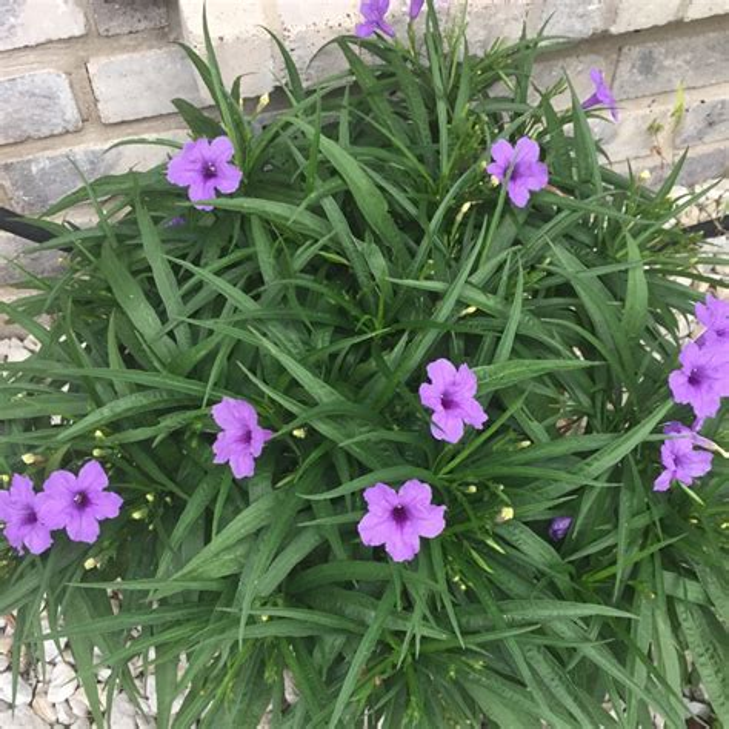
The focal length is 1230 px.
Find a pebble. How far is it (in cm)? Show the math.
Pixel: (62, 683)
Opposite edges: (56, 703), (66, 663)
Size in pixels = √((66 - 56)² + (703 - 663)²) = 41 px
Physical size ≈ 3.2 cm
Distance = focal length × physical size / size in pixels = 1230 × 3.2 / 41 = 96.0 cm
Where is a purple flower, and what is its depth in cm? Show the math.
Pixel: (400, 519)
Opposite edges: (357, 529), (445, 508)
Size in pixels = √((445 - 357)² + (529 - 508)²) = 90 px
Physical size ≈ 5.4 cm
Distance = focal length × physical size / size in pixels = 1230 × 5.4 / 90 = 73.8 cm
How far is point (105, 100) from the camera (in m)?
0.953
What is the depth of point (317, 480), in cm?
78.6
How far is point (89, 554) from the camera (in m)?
0.806
